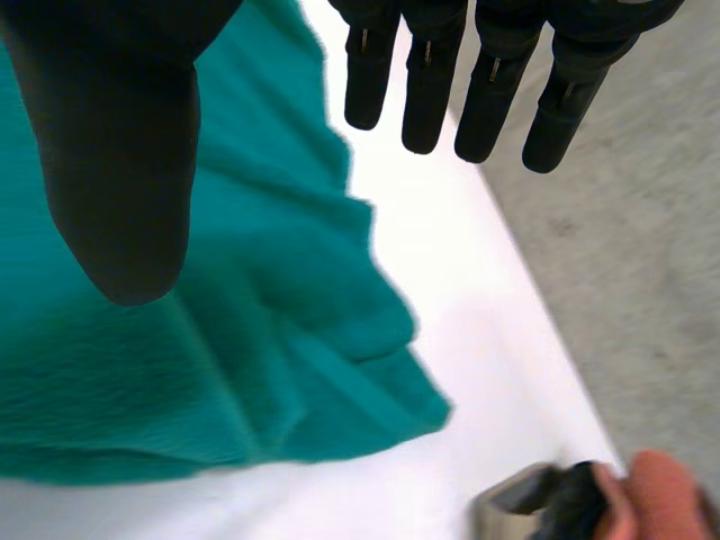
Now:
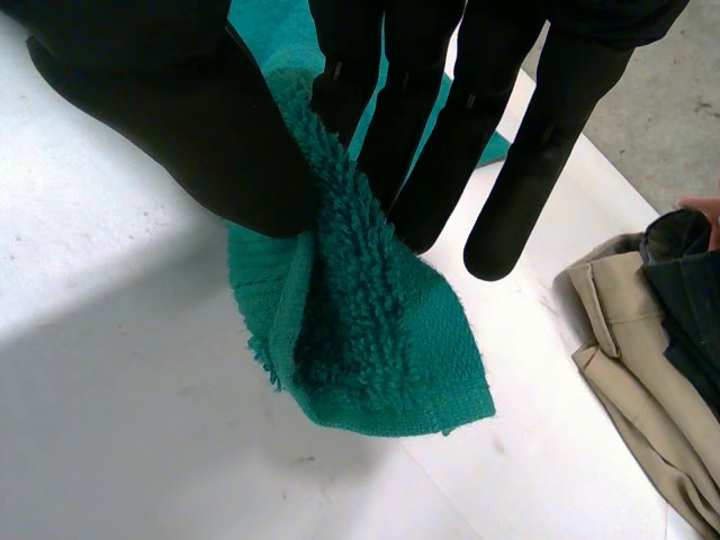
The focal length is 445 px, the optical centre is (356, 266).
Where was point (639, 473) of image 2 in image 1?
out of view
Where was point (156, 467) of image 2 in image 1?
out of view
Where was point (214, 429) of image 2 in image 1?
out of view
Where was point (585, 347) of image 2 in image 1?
out of view
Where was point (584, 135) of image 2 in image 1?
[559, 337]
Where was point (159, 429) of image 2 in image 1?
out of view
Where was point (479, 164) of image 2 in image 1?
hidden
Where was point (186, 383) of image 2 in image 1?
out of view
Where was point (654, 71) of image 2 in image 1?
[628, 310]
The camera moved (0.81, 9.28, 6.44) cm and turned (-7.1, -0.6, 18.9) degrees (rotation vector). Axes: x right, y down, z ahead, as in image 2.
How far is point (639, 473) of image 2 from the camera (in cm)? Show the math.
Match in image 1: out of view, so can't triangulate
Depth by eye ≈ 24.3 cm
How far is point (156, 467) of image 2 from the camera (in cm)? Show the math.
Match in image 1: out of view, so can't triangulate
Depth by eye ≈ 12.3 cm
